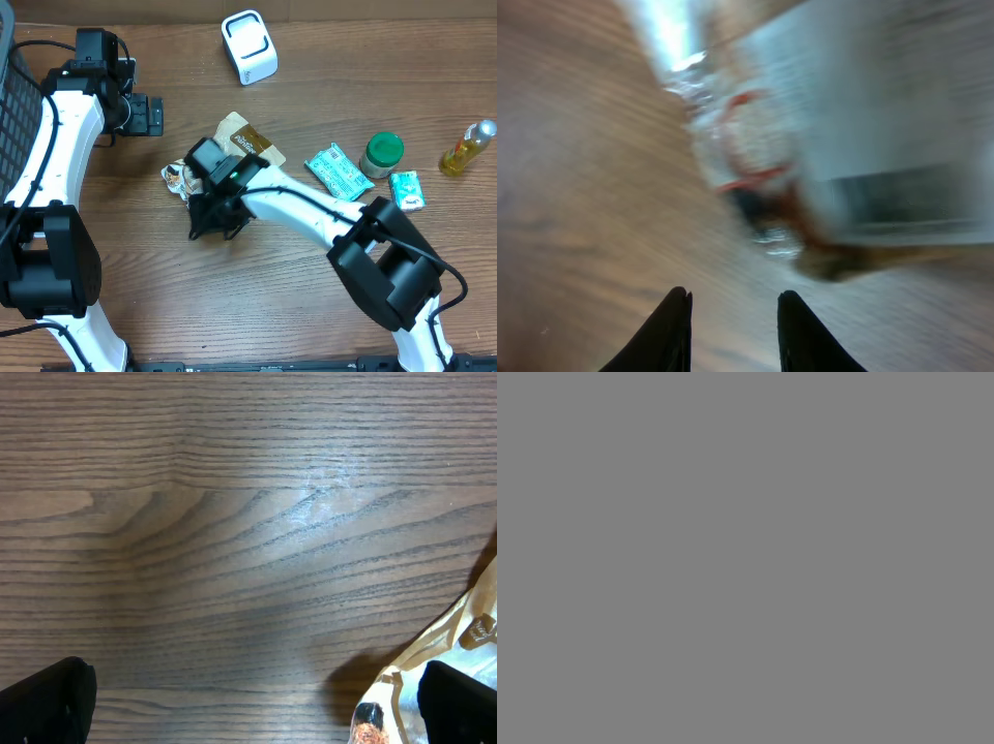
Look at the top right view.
Question: Camera view: the bag at (x=884, y=132) left or right of the gripper?
A: right B: left
Answer: A: right

Question: image from the wrist: is it up or down to get on the bag at (x=884, y=132)
A: up B: down
Answer: A: up

Question: What is the forward (approach-axis) distance from the jaw tips to the bag at (x=884, y=132) in centimeters?
Answer: 1.4 cm

